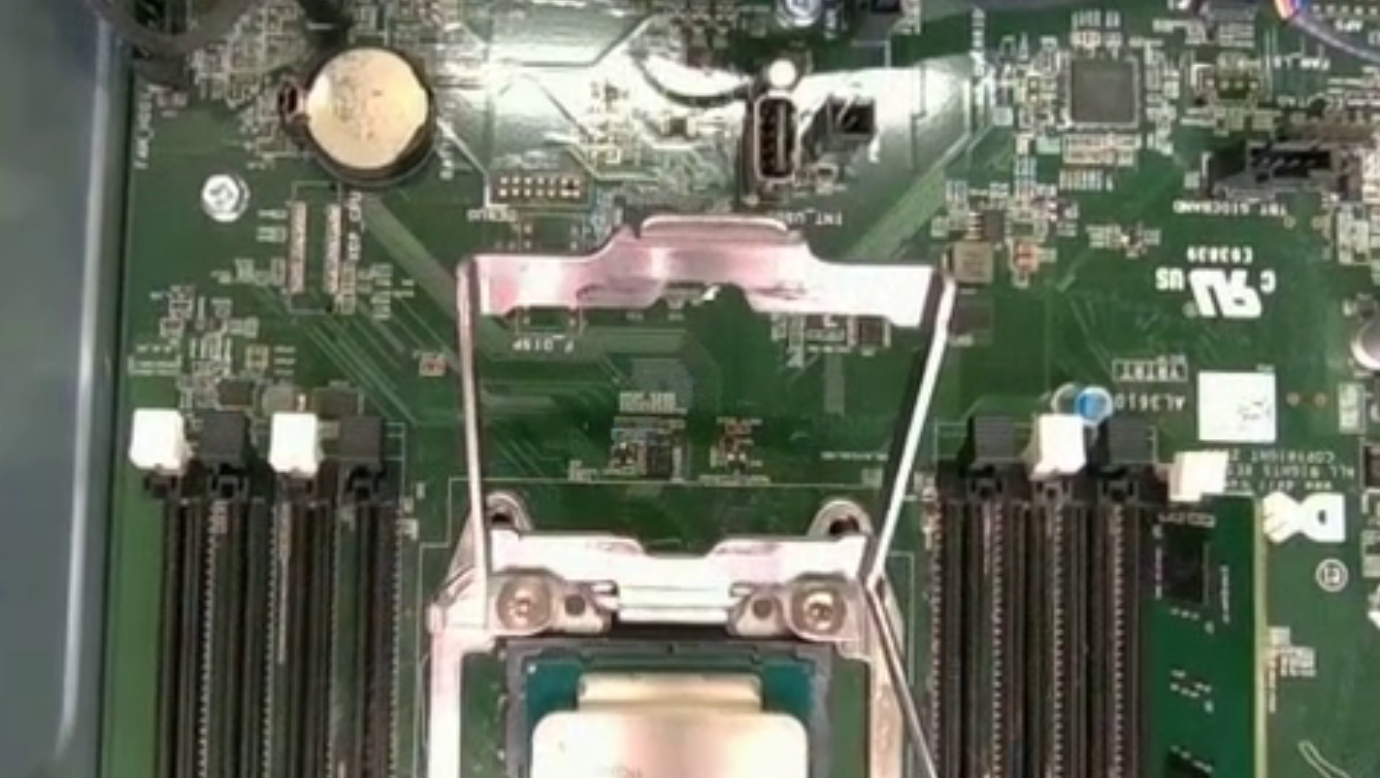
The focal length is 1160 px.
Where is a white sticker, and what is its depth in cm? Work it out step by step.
Position in the image: (1230, 403)
Edges: (1198, 407), (1276, 407)
Size in pixels = 1276 − 1198 = 78 px
Real size ≈ 1.3 cm
Depth = focal length × real size ÷ size in pixels = 1160 × 1.3 ÷ 78 = 19.3 cm
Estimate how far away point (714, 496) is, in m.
0.188
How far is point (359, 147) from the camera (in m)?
0.185
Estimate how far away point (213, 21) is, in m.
0.175
